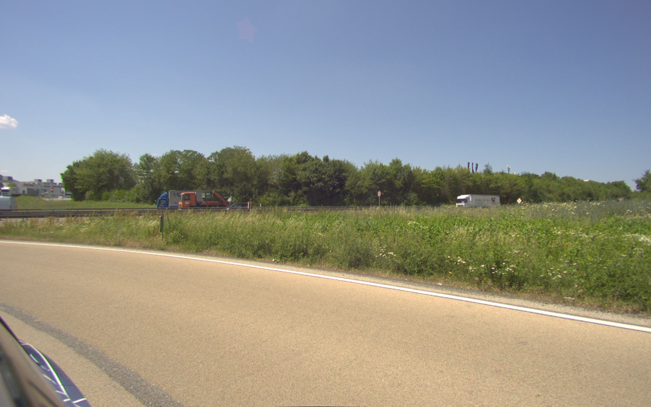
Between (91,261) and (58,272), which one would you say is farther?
(91,261)

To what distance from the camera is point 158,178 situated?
261ft

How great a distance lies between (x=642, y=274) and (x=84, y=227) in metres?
19.8

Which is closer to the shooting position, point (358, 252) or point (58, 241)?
point (358, 252)

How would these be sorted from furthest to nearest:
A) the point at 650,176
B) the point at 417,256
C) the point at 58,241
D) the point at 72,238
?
the point at 650,176
the point at 72,238
the point at 58,241
the point at 417,256

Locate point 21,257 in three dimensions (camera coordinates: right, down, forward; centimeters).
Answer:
(-837, 149, 946)

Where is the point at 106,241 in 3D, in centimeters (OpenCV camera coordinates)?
(-754, 135, 1191)

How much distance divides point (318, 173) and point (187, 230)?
225ft

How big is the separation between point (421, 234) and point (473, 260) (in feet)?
6.49

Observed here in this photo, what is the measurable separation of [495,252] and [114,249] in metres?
10.3

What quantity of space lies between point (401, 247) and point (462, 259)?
5.17ft

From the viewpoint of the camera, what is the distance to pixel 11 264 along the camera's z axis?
8.40 meters

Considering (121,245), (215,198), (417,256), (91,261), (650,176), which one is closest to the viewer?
(417,256)

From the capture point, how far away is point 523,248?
5.34m

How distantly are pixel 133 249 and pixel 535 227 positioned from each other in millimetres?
11565

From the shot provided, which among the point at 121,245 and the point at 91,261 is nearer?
the point at 91,261

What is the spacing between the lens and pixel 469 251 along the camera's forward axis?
20.6ft

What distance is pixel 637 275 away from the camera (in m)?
4.38

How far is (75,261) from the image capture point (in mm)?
8643

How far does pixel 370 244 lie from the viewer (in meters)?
7.31

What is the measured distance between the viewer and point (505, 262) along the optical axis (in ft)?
18.4

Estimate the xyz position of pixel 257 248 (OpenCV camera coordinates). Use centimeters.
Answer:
(-160, 114, 860)

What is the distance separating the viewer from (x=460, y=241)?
23.8 ft
